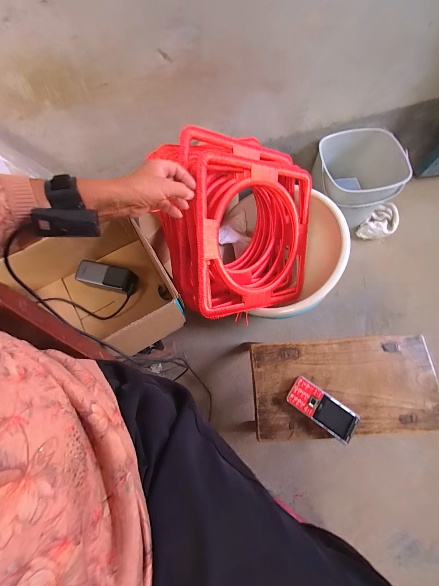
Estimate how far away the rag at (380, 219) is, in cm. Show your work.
Edge pixels: (358, 239), (394, 203)
Real size ≈ 19.0 cm
Apparent size = sqrt((394 - 358)^2 + (239 - 203)^2) = 51 px
Focal length ≈ 240 px
Depth = focal length * real size / apparent size = 240 * 19.0 / 51 = 89.4 cm
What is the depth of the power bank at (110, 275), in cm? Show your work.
Edge pixels: (77, 268), (137, 284)
Real size ≈ 15.4 cm
Apparent size = sqrt((137 - 77)^2 + (284 - 268)^2) = 62 px
Depth = focal length * real size / apparent size = 240 * 15.4 / 62 = 59.6 cm
